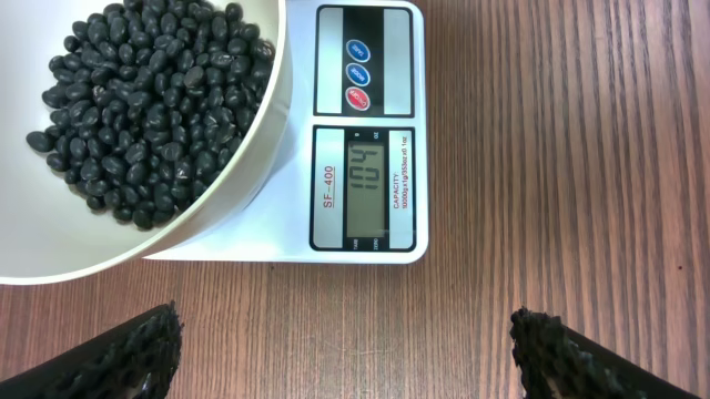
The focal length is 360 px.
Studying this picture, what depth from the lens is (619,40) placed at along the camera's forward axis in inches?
8.41

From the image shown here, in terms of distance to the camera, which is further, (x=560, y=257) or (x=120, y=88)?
(x=560, y=257)

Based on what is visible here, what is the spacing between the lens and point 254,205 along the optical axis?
19.3cm

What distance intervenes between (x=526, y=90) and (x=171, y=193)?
20.3 centimetres

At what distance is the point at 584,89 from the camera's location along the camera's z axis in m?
0.211

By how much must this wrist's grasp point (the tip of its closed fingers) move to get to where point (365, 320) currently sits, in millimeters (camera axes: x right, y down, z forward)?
(6, 34, 106)

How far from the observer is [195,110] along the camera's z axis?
0.170 meters

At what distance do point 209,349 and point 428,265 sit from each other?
0.442 feet

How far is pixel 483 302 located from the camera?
0.198 meters

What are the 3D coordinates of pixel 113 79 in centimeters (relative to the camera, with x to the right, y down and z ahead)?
(-11.8, -5.9, 17.3)

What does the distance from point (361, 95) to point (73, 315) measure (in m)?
0.217

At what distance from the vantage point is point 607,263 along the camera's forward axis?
0.196m

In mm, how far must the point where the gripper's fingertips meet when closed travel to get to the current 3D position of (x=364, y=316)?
111

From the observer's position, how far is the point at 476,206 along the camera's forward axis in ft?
0.674

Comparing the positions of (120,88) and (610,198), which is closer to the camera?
(120,88)

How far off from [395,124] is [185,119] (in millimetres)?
106

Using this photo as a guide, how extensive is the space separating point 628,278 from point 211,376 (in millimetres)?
238

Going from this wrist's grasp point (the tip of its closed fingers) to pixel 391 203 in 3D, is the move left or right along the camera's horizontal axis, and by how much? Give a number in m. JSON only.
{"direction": "right", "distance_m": 0.020}

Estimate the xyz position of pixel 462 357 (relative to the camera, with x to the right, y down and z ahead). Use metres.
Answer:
(0.057, 0.085, 0.194)

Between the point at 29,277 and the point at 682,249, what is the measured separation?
29.2 cm

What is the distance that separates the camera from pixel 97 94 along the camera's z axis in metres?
0.174

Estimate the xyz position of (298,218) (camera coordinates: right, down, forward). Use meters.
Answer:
(-0.030, 0.010, 0.191)

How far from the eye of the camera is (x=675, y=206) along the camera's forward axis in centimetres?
19.7

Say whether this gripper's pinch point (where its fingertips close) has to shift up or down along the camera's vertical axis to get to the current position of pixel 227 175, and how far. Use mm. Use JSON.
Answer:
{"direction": "up", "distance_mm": 41}
